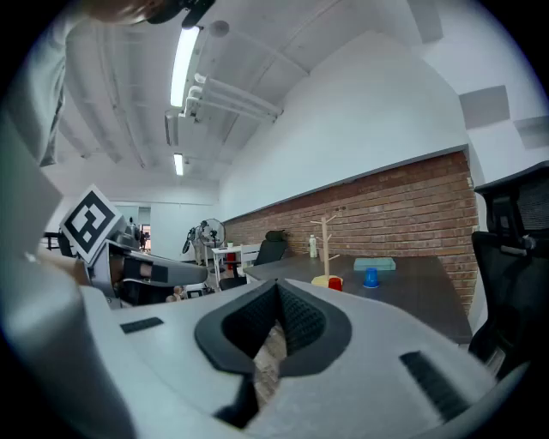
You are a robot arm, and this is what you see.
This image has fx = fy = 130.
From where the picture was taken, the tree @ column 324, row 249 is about 0.62 metres away.
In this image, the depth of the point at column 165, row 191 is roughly 3.84 metres.
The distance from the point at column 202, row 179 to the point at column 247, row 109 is 3.94 metres.
